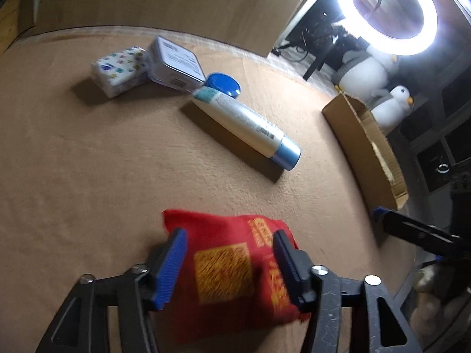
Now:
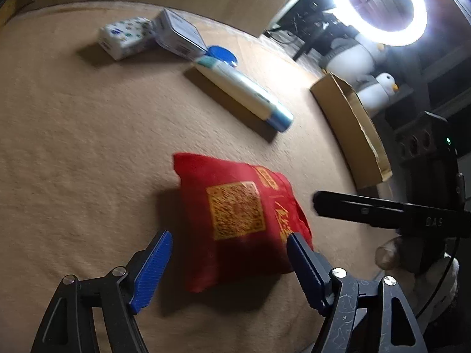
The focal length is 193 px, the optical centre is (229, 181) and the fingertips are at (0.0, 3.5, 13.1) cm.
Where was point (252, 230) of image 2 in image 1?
[240, 295]
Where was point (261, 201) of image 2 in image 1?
[252, 264]
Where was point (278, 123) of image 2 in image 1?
[283, 160]
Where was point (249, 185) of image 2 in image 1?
[240, 248]
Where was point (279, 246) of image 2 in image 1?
[270, 308]
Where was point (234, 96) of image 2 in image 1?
[235, 132]
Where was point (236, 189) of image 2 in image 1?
[225, 253]
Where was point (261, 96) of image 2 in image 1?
[264, 131]
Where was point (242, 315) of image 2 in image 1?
out of view
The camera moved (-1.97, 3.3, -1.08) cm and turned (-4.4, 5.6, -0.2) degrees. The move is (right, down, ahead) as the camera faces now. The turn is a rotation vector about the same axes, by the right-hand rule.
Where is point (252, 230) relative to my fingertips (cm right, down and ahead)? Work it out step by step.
Same point in image 1: (240, 295)
Lens distortion: too large to triangulate
Depth ≈ 12.8 cm
Right of the camera ≈ 1.6 cm
Down from the camera ≈ 3.4 cm
Offset = (right, down, depth) − fingertips = (1.6, 3.4, 12.8) − (0.0, 3.5, 13.1) = (1.6, -0.1, -0.3) cm
Would the fingertips close on that exact spot? yes
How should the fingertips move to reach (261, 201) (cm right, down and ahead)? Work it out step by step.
Same point in image 1: (252, 264)
Lens distortion: too large to triangulate
Depth ≈ 13.8 cm
Right of the camera = (x − centre x) × depth / focal length = (261 − 229) × 13.8 / 193 = 2.3 cm
Down from the camera = (y − centre y) × depth / focal length = (201 − 181) × 13.8 / 193 = 1.4 cm
Offset = (right, down, depth) − fingertips = (2.3, 1.4, 13.8) − (0.0, 3.5, 13.1) = (2.3, -2.1, 0.7) cm
Would the fingertips close on that exact spot? maybe
